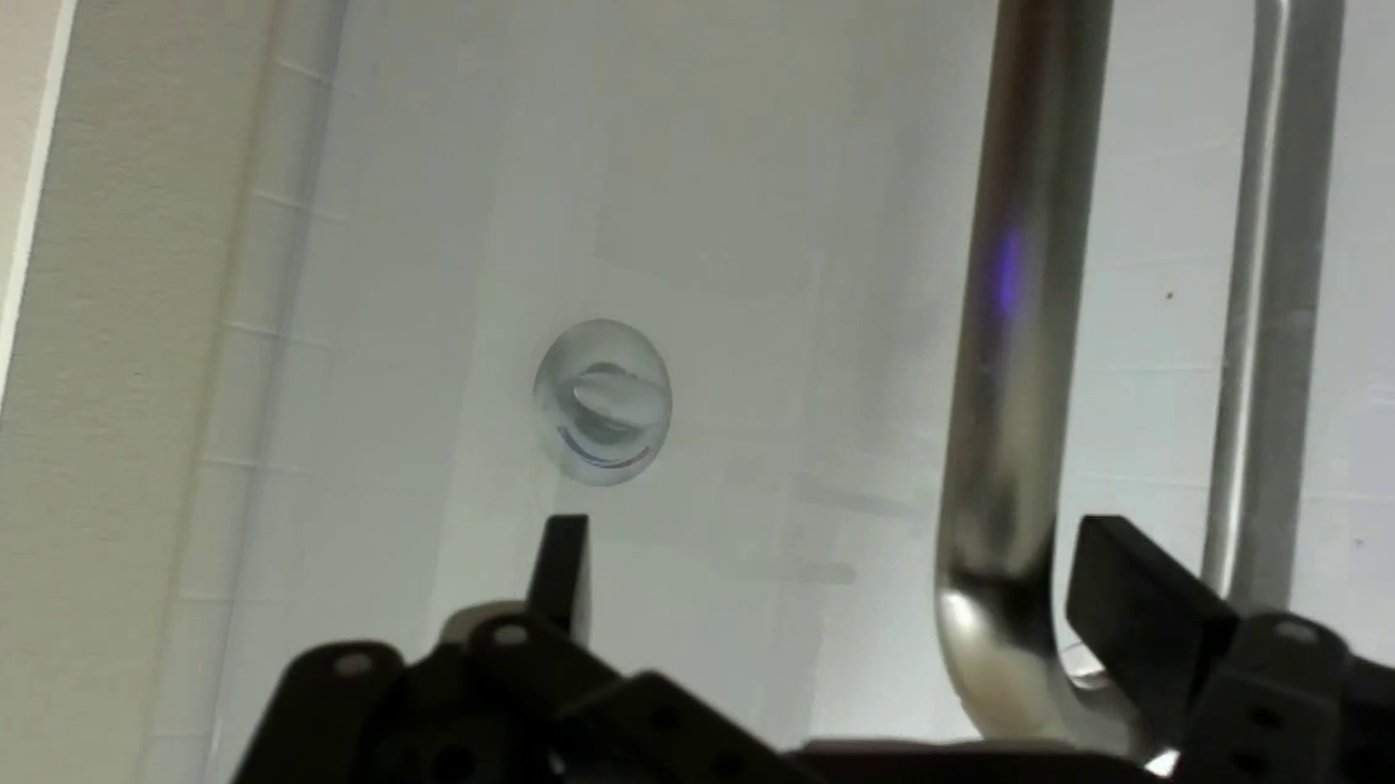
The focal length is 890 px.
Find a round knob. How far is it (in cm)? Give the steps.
Position in the image: (604, 401)
Opposite edges: (592, 320), (613, 484)
Apparent size = √((613 − 592)² + (484 − 320)²) = 165 px
Real size ≈ 17.2 cm
Depth = focal length × real size / apparent size = 890 × 17.2 / 165 = 92.8 cm
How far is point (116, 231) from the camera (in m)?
0.663
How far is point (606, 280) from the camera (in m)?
0.872
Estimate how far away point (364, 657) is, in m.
0.111
